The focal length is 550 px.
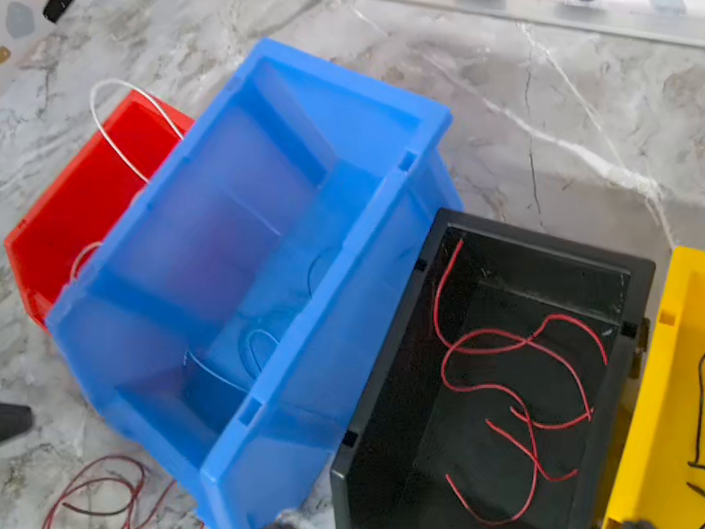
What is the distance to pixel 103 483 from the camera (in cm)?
43.4

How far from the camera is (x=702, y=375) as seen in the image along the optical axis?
0.276 metres

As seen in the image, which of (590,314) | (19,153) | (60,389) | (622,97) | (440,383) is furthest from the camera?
(19,153)

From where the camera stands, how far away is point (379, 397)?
28.0cm

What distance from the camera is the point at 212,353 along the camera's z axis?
0.411 m

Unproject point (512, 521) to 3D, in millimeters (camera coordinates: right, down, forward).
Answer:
(90, 131, 296)

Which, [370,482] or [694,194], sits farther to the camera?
[694,194]

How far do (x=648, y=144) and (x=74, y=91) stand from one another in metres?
0.580

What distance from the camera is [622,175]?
1.125ft

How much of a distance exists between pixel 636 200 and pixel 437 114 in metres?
0.153

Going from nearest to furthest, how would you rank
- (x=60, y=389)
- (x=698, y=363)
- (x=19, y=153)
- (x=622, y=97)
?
(x=698, y=363), (x=622, y=97), (x=60, y=389), (x=19, y=153)

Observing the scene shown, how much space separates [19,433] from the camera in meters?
0.358

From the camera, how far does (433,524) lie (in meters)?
0.315

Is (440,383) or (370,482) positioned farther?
(440,383)

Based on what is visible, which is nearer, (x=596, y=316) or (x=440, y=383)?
(x=596, y=316)

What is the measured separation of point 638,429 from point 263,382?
0.170 m

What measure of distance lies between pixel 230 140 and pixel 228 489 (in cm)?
19.3

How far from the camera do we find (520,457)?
30.8cm

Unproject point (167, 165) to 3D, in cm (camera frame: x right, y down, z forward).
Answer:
(-10.3, -5.5, 34.8)

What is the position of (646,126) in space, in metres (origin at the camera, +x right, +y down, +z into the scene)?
(0.207, -0.090, 0.348)

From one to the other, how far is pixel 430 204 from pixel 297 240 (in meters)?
0.143

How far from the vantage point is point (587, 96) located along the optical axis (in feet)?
1.232

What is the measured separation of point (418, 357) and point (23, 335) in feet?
1.237
